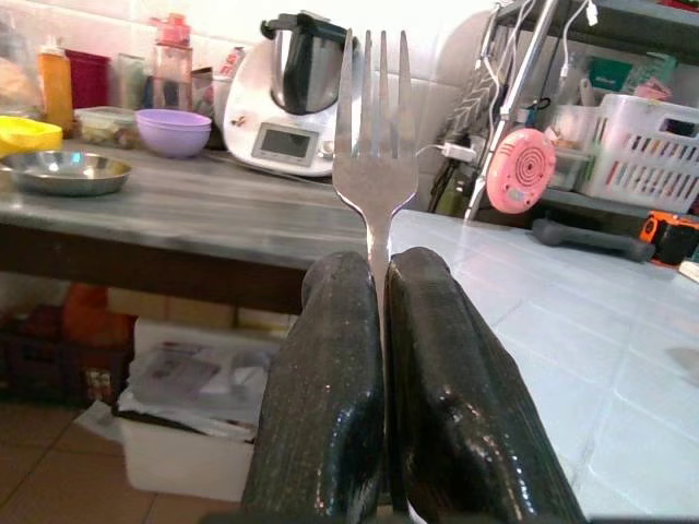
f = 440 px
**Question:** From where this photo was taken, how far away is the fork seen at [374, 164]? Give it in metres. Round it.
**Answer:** 0.12

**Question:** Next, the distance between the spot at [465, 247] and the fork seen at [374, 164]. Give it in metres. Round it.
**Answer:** 0.57

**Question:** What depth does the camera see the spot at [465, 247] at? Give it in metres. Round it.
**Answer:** 0.67

